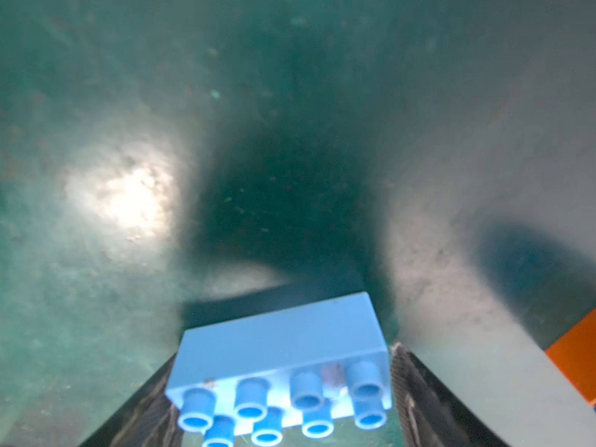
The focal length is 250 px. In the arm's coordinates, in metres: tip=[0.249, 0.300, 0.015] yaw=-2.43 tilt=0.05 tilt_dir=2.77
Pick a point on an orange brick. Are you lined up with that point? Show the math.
Orange brick: at (580, 349)
Going straight down, the gripper lands at: (283, 368)
Offset right in the image ≈ 0.112 m
Offset up in the image ≈ 0.006 m
Image right, in the arm's axes = (cos(yaw), sin(yaw)) = (cos(-2.43), sin(-2.43)) = (-0.757, -0.653)
Image up, in the arm's axes = (-sin(yaw), cos(yaw)) = (0.653, -0.757)
Move = offset right × image right + offset up × image up = 0.112 × (-0.757, -0.653) + 0.006 × (0.653, -0.757) = (-0.081, -0.078) m
Goal = tip + move = (0.249, 0.300) + (-0.081, -0.078) = (0.168, 0.222) m
Distance to move = √((-0.081)² + (-0.078)²) = 0.112 m
Lined up (within 0.02 m)? 0.112 ≥ 0.02, so no
